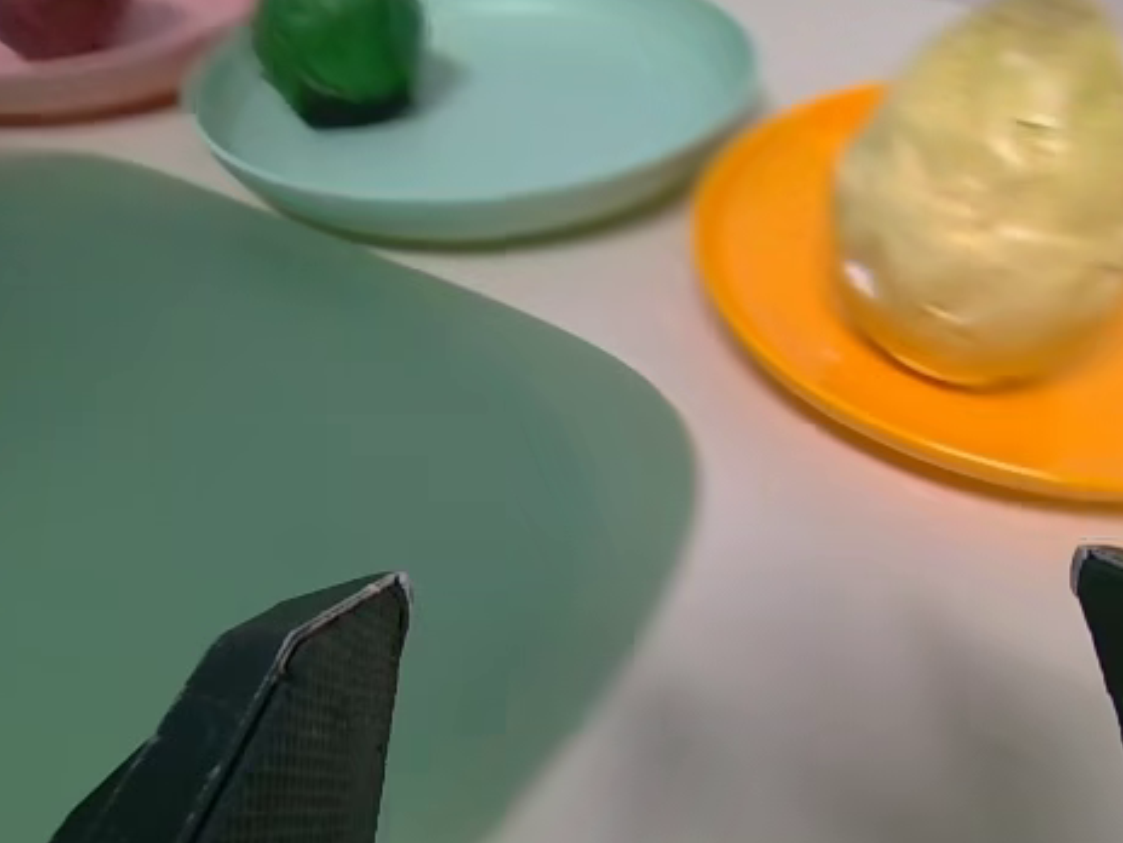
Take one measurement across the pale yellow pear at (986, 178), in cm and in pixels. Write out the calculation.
True size ≈ 7.7 cm
Edges: (922, 52), (1075, 352)
Size in pixels = √((1075 - 922)² + (352 - 52)²) = 337 px
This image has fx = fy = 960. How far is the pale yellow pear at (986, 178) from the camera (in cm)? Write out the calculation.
Distance = focal length × true size / size in pixels = 960 × 7.7 / 337 = 21.9 cm
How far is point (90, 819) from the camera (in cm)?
6.0
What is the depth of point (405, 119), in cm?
34.2
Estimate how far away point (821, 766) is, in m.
0.172
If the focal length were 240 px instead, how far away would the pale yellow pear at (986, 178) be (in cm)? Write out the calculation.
Distance = focal length × true size / size in pixels = 240 × 7.7 / 337 = 5.5 cm
